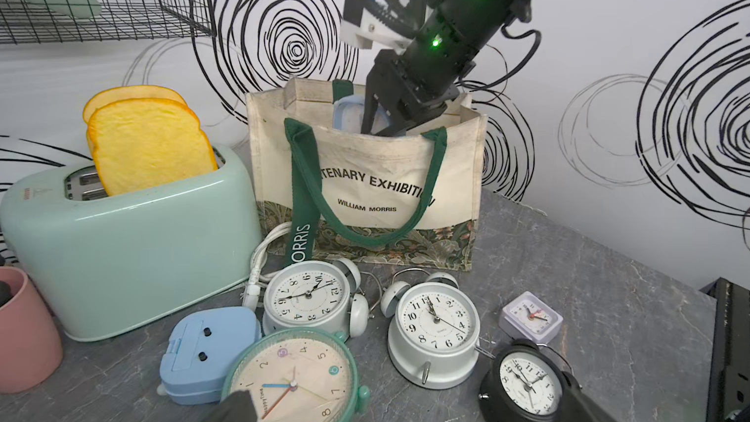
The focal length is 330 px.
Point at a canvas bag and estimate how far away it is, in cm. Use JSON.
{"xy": [367, 172], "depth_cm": 40.4}
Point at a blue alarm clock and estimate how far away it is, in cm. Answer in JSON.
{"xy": [211, 336], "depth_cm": 36.7}
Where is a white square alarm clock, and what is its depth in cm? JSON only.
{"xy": [531, 321], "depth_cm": 44.3}
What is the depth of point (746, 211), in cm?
52.8
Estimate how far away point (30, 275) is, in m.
0.32
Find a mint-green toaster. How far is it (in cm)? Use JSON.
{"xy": [126, 257], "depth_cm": 35.2}
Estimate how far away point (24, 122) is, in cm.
40.7
